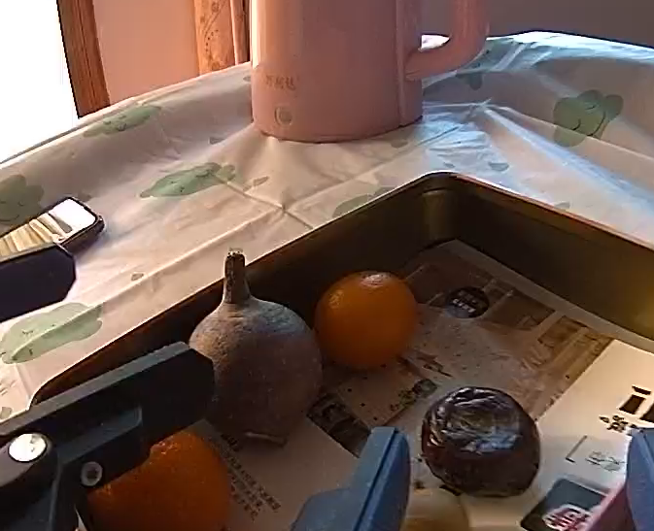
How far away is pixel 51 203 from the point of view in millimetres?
408

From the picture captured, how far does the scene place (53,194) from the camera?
1.352 ft

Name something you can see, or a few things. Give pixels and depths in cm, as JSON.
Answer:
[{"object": "dark fruit", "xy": [481, 443], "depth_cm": 15.9}]

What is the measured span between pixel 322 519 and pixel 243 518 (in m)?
0.101

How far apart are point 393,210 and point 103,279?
0.556ft

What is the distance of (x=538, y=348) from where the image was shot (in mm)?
218

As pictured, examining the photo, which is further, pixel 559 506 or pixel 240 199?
pixel 240 199

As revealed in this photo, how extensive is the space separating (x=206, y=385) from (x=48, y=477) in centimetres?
4.3

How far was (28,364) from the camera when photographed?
25.8 centimetres

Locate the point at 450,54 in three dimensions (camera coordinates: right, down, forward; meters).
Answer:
(0.080, -0.148, 0.394)

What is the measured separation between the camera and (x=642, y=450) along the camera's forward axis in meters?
0.094

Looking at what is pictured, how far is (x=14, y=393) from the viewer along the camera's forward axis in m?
0.242

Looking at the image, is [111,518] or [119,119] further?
[119,119]

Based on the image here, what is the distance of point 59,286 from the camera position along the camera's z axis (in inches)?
6.94

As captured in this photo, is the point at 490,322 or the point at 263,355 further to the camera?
the point at 490,322

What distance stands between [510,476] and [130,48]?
1056 millimetres

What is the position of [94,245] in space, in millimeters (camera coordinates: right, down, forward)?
(-147, -13, 353)

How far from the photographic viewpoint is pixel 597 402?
188 millimetres
